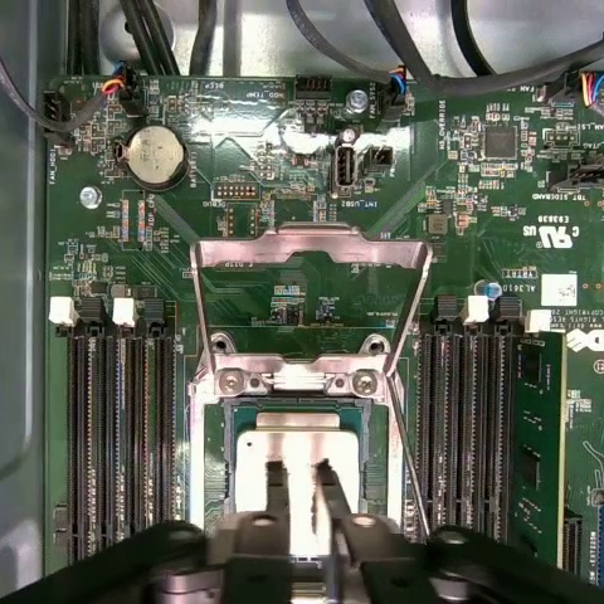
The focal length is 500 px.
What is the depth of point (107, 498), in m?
0.175
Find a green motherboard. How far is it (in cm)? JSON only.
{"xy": [525, 210], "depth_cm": 17.8}
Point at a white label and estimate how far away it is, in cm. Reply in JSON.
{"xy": [559, 288], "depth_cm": 17.9}
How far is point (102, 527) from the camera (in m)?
0.176
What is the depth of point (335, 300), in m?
0.178
